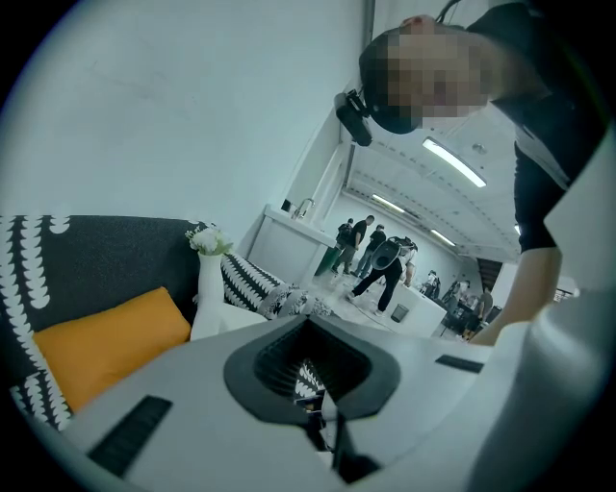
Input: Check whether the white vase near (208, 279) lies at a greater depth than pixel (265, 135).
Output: no
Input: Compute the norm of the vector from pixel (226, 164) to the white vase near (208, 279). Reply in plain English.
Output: Taking depth into account, pixel (226, 164) and the white vase near (208, 279) are 423 mm apart.
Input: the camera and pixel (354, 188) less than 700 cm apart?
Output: yes
